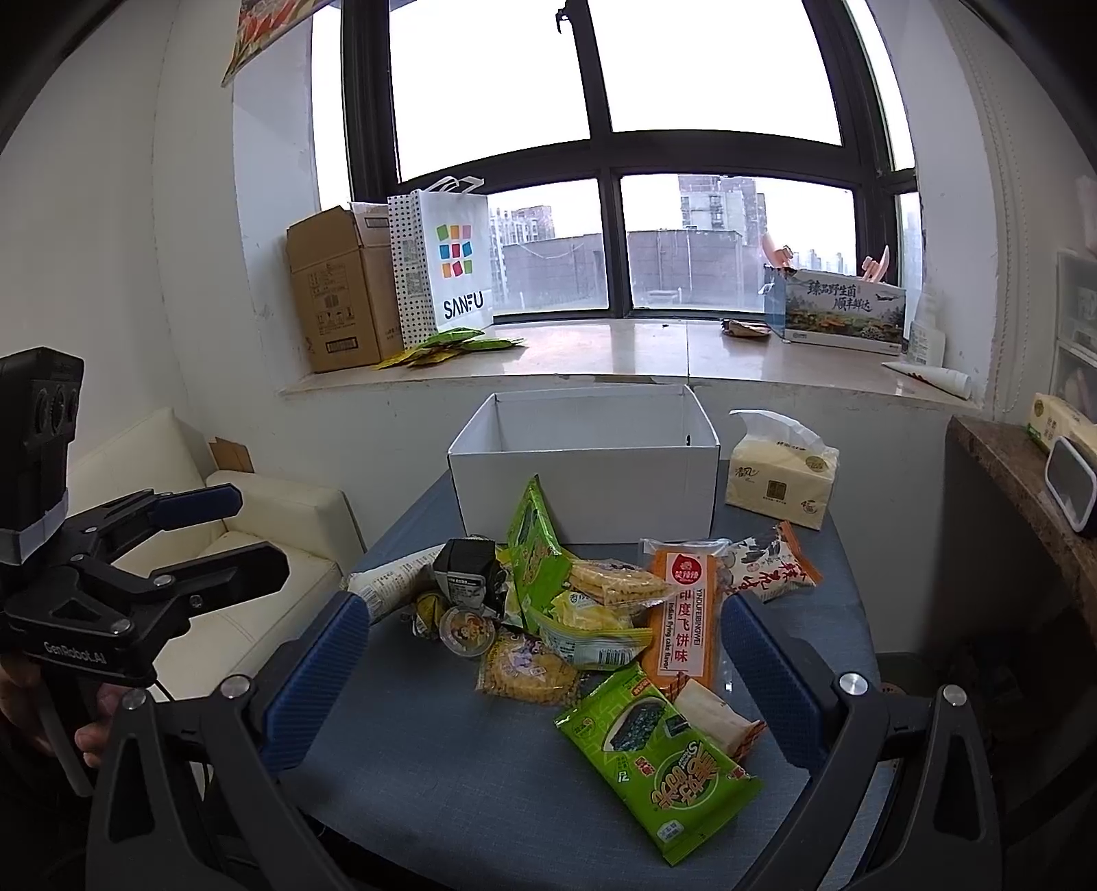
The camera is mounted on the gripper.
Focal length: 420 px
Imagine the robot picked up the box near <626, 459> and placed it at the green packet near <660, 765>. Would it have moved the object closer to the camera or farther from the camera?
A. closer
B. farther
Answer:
A
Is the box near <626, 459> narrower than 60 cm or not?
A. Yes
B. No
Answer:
A
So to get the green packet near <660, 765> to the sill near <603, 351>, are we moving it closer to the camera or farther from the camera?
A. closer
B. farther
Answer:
B
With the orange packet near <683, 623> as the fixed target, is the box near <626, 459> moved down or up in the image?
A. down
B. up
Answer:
A
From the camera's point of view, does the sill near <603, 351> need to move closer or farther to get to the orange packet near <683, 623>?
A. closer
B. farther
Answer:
A
